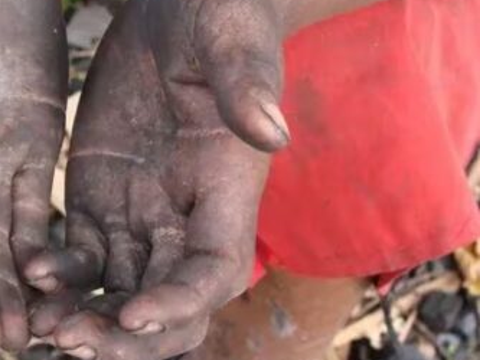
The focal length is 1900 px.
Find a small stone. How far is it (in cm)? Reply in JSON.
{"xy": [440, 310], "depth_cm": 85.3}
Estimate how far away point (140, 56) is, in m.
0.586
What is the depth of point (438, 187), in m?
0.627
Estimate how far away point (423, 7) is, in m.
0.628
